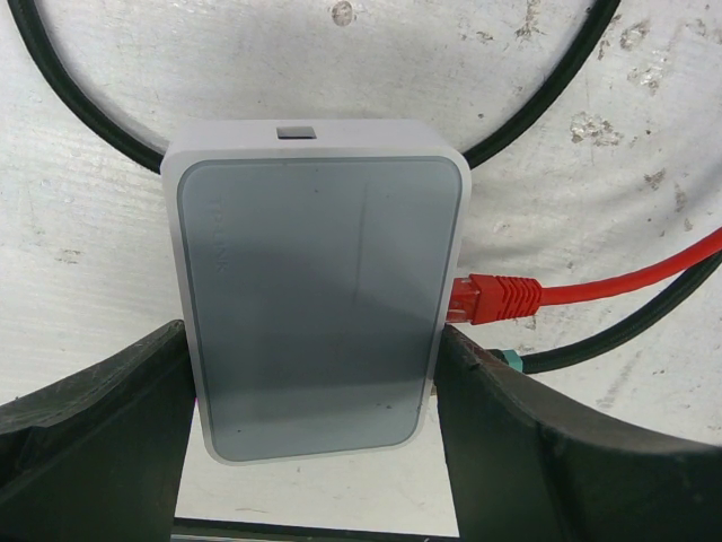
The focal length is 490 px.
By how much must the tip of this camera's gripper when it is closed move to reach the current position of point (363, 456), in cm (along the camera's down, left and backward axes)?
(7.3, -1.6, -9.3)

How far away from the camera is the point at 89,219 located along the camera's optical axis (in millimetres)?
168

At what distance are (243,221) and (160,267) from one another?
8.8 centimetres

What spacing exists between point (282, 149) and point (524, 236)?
12.8 cm

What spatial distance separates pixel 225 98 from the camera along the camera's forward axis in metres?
0.159

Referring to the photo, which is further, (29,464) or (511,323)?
(511,323)

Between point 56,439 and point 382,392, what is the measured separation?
9.2 centimetres

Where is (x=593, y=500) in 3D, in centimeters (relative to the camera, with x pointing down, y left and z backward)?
(2.6, -2.6, -5.6)

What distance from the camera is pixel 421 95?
0.554ft

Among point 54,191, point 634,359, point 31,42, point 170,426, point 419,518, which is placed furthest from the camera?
point 419,518

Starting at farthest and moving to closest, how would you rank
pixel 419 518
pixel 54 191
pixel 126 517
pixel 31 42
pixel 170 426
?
pixel 419 518 > pixel 54 191 > pixel 31 42 > pixel 170 426 > pixel 126 517

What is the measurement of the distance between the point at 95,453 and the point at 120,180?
110 millimetres

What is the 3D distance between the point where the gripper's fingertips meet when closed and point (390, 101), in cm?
8.3

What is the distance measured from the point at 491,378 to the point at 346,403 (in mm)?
58

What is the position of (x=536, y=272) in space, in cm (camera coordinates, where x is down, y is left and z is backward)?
(0.1, -7.3, -20.9)

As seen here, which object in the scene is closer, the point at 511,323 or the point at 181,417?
the point at 181,417

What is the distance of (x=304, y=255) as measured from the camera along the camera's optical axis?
11.6cm

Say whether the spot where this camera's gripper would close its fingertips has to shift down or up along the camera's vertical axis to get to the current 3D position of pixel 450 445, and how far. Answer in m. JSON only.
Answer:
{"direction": "down", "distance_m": 0.025}

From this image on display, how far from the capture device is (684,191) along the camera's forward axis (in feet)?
0.665

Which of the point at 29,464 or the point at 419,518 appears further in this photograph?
the point at 419,518

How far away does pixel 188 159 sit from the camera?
9.9 cm

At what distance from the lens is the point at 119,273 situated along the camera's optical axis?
17.9 centimetres

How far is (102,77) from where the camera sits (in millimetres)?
149

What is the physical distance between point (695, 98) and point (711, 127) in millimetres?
14

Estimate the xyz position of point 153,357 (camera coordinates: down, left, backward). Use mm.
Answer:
(20, 47, -109)

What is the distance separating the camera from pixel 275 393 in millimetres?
137

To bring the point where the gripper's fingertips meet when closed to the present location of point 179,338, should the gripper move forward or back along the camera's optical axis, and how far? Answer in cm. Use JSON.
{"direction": "back", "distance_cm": 2.3}
